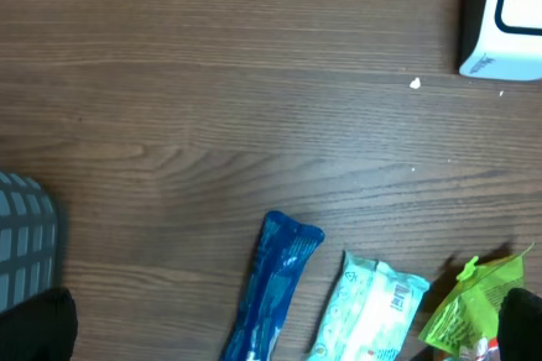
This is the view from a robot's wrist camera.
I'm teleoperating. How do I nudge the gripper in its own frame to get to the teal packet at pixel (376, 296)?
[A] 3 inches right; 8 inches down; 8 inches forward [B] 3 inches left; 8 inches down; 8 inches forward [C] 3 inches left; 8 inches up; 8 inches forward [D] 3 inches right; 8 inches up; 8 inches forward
A
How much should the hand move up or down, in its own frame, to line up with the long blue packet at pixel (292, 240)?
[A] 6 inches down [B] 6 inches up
A
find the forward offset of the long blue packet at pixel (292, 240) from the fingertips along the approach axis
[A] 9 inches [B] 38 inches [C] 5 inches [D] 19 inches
A
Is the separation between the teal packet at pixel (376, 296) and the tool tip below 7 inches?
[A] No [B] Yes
A
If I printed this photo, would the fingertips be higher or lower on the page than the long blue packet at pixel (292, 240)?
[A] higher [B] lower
B
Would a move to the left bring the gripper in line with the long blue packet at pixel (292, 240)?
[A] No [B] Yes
A
